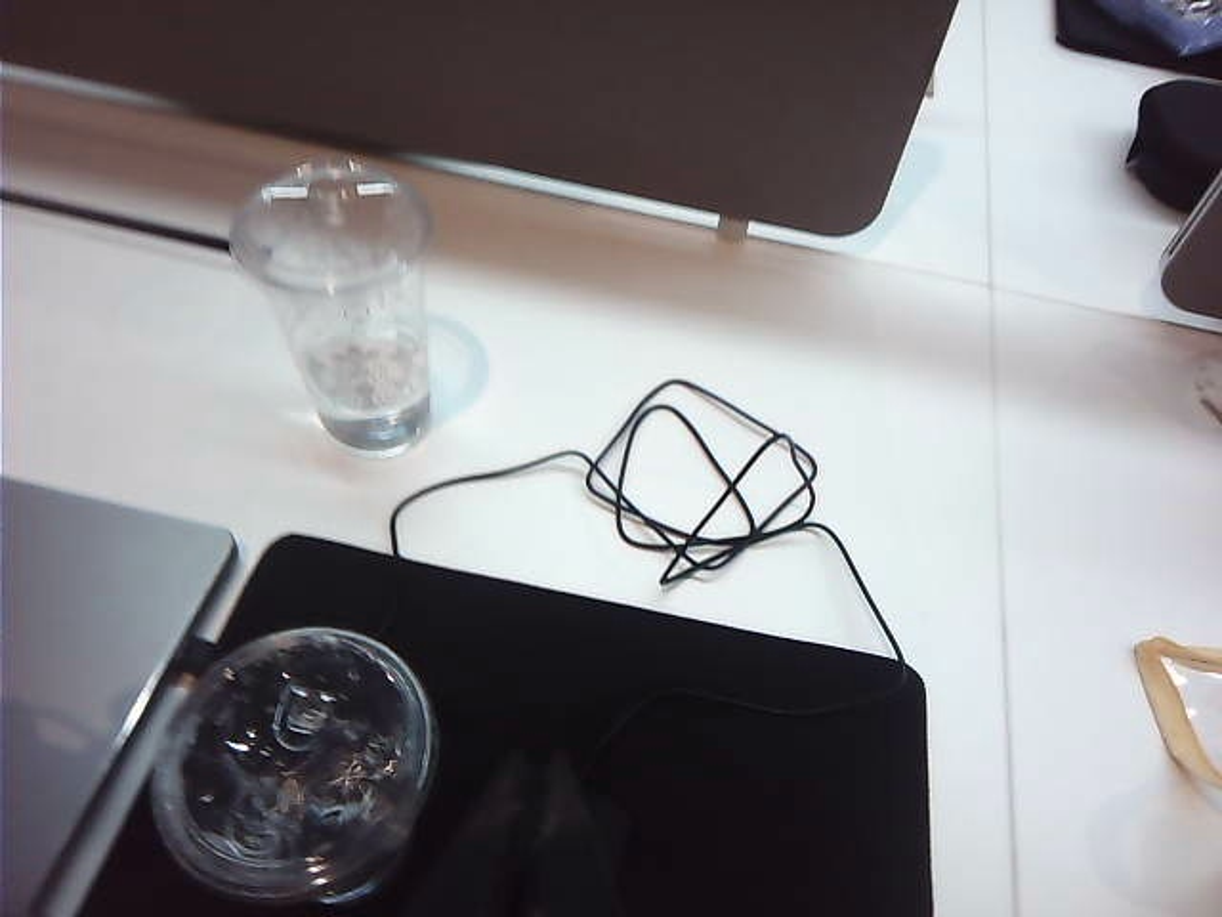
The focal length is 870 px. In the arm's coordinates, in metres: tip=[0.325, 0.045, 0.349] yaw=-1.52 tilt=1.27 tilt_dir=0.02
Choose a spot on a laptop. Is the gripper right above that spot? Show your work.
Laptop: pixel (107, 583)
Spot straight below the gripper: below the picture
Error right in the picture ≈ -0.230 m
Error up in the picture ≈ 0.200 m
Picture right, in the arm's axes = (cos(yaw), sin(yaw)) = (cos(-1.52), sin(-1.52)) = (0.051, -0.999)
Picture up, in the arm's axes = (-sin(yaw), cos(yaw)) = (0.999, 0.051)
Move = error right × picture right + error up × picture up = -0.230 × (0.051, -0.999) + 0.200 × (0.999, 0.051) = (0.188, 0.240) m
Target = tip + move = (0.325, 0.045) + (0.188, 0.240) = (0.513, 0.285) m
Distance to move = √(0.188² + 0.240²) = 0.305 m
Lined up (within 0.02 m)? 0.305 ≥ 0.02, so no
